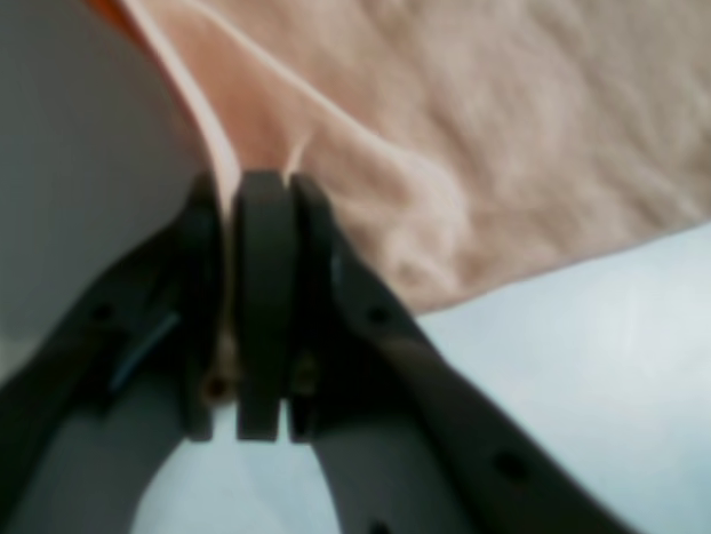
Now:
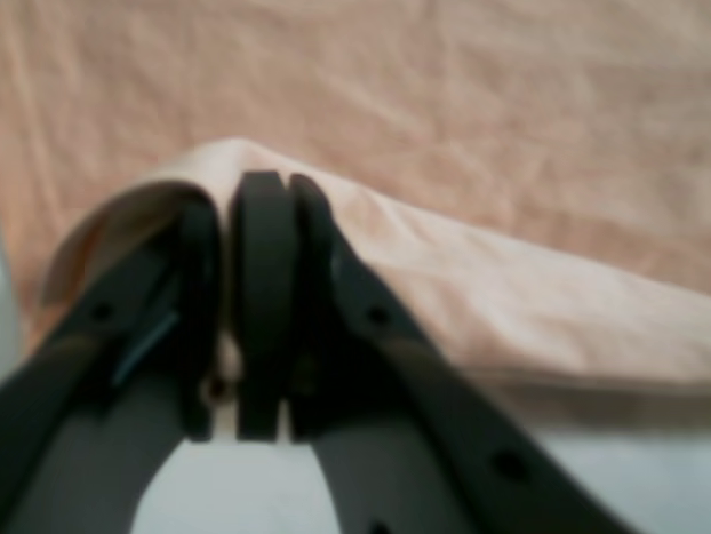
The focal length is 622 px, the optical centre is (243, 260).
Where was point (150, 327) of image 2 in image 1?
on the gripper
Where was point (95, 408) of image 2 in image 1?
on the gripper
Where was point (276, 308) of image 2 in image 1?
on the gripper
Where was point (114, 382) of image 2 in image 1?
on the gripper
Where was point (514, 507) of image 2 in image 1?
on the gripper
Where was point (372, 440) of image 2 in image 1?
on the gripper
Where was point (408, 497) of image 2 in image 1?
on the gripper
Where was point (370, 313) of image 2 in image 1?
on the gripper
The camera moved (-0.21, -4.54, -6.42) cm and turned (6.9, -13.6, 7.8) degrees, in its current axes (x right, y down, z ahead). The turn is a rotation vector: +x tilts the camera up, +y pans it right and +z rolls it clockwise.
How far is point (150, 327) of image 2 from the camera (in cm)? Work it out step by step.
In image 1: it moves with the camera, so can't triangulate
Estimated depth: about 8.4 cm
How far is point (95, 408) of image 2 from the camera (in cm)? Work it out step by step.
In image 1: it moves with the camera, so can't triangulate
Estimated depth: about 7.3 cm
